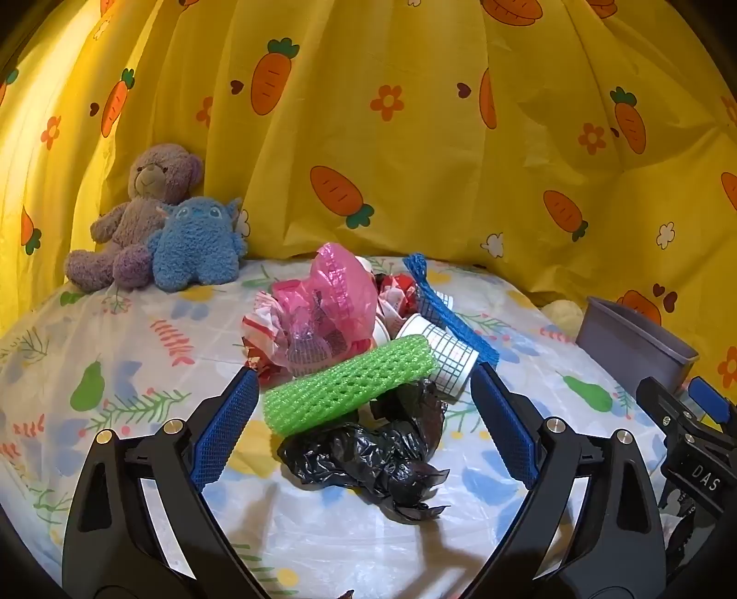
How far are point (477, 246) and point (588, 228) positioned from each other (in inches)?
14.54

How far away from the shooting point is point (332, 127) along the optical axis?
1.657 ft

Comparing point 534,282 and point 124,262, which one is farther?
point 534,282

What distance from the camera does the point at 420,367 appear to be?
0.168 meters

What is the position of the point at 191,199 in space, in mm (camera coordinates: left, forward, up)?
(349, 466, 189)

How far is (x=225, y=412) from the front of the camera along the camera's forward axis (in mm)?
80

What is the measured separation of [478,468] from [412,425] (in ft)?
0.249

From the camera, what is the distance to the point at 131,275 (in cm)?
36.0

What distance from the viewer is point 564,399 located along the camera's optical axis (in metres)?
0.254

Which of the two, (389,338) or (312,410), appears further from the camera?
(389,338)

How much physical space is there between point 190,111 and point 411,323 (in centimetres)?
66.6

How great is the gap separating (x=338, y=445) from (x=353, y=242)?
0.498 meters

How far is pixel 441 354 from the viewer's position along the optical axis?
0.826 feet

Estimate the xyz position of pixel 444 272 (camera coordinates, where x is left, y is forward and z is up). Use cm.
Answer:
(-16.5, 56.1, 4.4)

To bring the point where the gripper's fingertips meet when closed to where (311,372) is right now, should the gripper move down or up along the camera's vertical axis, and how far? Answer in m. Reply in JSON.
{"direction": "down", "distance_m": 0.020}

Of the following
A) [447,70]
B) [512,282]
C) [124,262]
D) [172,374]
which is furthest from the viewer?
[512,282]

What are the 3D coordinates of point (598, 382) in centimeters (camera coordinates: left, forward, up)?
(-32.7, 27.5, -12.4)

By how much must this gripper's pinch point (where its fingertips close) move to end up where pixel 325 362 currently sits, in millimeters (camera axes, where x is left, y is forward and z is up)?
(26, 58, -13)

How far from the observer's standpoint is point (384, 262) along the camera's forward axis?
579mm

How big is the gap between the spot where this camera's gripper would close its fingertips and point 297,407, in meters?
0.065

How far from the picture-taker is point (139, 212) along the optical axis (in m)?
0.445

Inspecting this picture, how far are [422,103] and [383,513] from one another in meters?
0.594

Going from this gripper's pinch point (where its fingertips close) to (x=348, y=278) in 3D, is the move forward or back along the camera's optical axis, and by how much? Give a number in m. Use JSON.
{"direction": "forward", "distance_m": 0.053}

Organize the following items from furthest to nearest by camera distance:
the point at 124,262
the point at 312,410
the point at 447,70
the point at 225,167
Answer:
the point at 225,167 → the point at 447,70 → the point at 124,262 → the point at 312,410

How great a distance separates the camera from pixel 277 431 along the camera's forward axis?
162mm

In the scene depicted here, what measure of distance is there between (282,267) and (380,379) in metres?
0.419

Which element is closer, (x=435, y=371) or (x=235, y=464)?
(x=235, y=464)
